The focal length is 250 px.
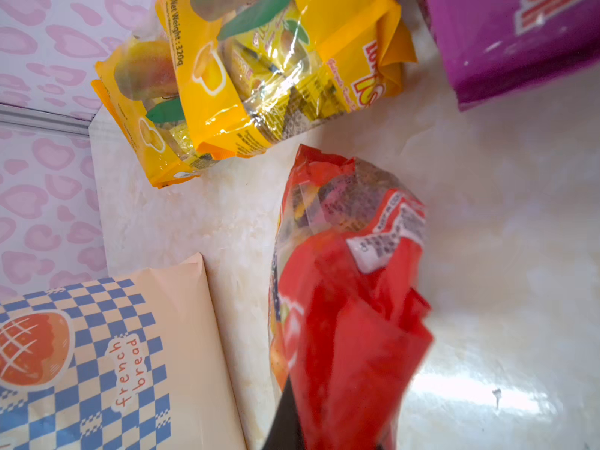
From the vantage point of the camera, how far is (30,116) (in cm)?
62.7

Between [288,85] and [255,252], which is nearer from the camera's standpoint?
[288,85]

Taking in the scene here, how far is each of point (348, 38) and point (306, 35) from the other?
2.1cm

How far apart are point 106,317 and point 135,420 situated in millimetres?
82

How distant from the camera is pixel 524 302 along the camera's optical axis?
0.414ft

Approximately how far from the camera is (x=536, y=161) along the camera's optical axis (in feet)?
0.391

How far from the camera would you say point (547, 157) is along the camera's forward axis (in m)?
0.116

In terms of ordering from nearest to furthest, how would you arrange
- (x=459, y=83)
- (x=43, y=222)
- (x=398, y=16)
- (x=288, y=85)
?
(x=459, y=83) → (x=398, y=16) → (x=288, y=85) → (x=43, y=222)

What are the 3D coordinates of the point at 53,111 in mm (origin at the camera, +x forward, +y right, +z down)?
(641, -573, -250)

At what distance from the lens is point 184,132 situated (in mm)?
242

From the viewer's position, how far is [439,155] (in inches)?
5.85

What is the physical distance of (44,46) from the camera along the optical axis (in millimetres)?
460

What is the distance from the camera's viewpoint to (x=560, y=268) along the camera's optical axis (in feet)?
0.379

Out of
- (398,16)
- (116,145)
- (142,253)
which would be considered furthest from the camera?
(116,145)

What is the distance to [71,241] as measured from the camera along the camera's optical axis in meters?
0.670

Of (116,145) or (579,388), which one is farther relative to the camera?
(116,145)

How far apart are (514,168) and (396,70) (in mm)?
82

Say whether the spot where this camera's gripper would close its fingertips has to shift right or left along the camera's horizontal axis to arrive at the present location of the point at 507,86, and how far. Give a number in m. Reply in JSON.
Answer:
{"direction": "right", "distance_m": 0.069}

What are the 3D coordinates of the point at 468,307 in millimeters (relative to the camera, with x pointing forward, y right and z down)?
(144, 102, 47)

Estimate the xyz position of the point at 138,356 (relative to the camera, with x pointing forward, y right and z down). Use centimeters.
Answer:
(22.3, -13.4, 10.3)

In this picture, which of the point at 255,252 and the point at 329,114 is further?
the point at 255,252

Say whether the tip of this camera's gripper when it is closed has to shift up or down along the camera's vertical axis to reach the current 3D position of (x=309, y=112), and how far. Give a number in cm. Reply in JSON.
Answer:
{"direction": "up", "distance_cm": 11.2}

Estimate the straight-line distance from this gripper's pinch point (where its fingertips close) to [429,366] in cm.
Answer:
11.1

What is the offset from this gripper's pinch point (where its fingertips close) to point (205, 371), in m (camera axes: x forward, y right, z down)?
(0.169, -0.101, 0.089)

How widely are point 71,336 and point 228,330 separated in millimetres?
147

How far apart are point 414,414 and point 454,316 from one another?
0.076 m

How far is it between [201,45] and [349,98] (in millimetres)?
92
